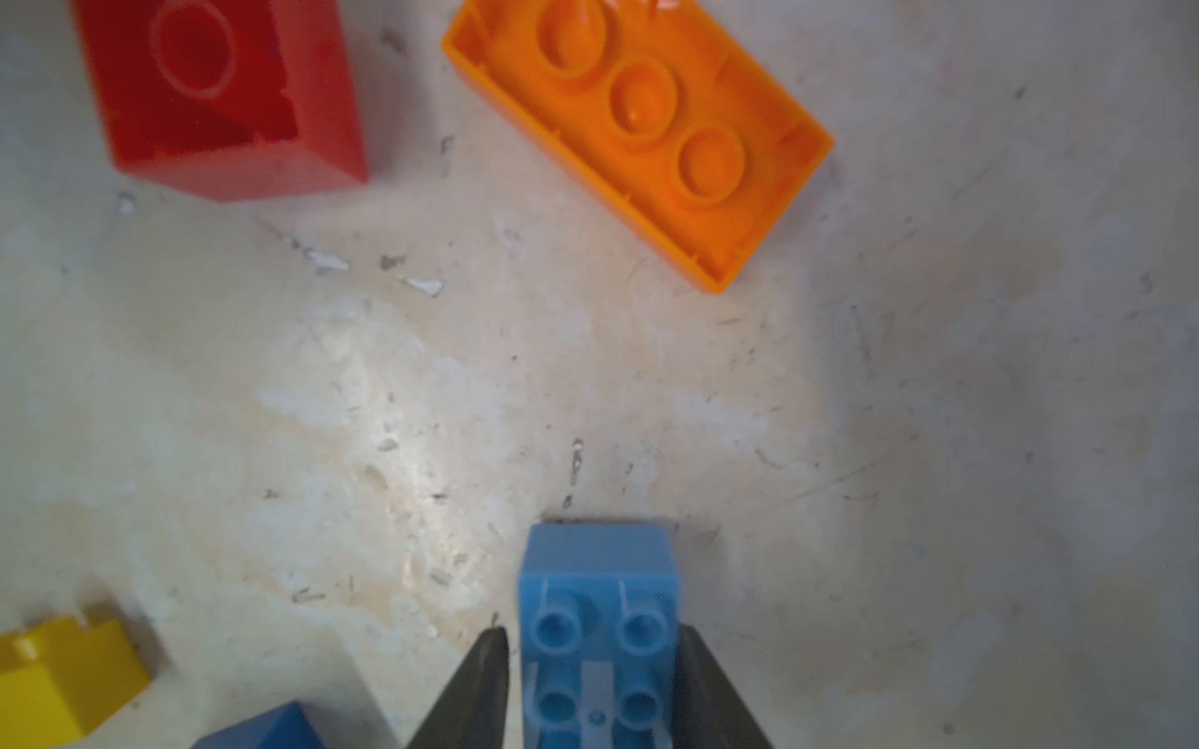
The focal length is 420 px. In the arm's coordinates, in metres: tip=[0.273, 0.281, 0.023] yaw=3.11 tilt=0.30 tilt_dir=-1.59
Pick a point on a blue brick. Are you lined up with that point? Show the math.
Blue brick: pixel (597, 558)
Spot straight below the gripper: (593, 636)
Offset right in the picture: about 0.000 m
Offset up in the picture: about 0.022 m
Picture right, in the arm's axes = (cos(yaw), sin(yaw)) = (cos(3.11), sin(3.11)) = (-1.000, 0.032)
Picture up, in the arm's axes = (-sin(yaw), cos(yaw)) = (-0.032, -1.000)
Move = offset right * picture right + offset up * picture up = 0.000 * (-1.000, 0.032) + 0.022 * (-0.032, -1.000) = (-0.001, -0.022) m
Goal = tip + move = (0.273, 0.281) + (-0.001, -0.022) = (0.272, 0.259) m
Length of the move = sqrt((-0.001)^2 + (-0.022)^2) = 0.022 m
Lined up (within 0.02 m)? 0.022 >= 0.02, so no
